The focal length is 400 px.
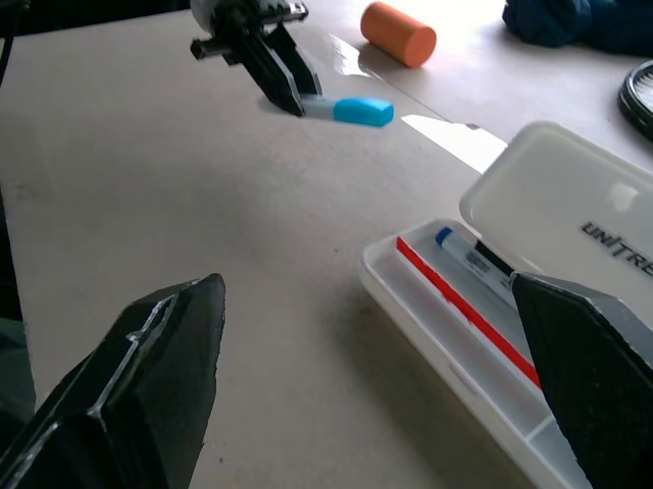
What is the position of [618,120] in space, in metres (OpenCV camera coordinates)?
(0.318, -0.132, 0.421)

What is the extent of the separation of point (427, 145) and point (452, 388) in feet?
0.744

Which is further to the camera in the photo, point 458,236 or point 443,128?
point 443,128

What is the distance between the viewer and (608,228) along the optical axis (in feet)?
0.696

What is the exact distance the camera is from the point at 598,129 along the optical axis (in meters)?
0.406

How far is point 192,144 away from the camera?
0.361m

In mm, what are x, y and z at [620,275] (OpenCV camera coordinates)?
(156, 16, 206)

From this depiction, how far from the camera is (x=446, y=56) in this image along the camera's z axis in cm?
49.2

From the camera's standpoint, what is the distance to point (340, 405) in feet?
0.672

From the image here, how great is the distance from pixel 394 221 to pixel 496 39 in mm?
401

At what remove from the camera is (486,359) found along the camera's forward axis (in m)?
0.217

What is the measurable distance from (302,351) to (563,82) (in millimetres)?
458

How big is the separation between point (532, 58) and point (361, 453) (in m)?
0.525

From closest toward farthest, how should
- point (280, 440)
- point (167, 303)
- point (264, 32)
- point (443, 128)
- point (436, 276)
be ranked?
point (167, 303) < point (280, 440) < point (436, 276) < point (264, 32) < point (443, 128)

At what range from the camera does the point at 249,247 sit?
279 mm

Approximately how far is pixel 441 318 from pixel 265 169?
0.616 ft

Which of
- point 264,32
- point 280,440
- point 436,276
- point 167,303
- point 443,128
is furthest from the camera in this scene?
point 443,128

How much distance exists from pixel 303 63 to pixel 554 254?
22.2 cm

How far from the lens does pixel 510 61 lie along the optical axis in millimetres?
494

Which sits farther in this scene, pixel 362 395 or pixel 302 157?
pixel 302 157

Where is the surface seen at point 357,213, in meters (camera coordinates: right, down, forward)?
(0.028, -0.023, 0.302)

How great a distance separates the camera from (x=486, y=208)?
0.263 meters

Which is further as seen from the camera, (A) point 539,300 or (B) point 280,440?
(B) point 280,440
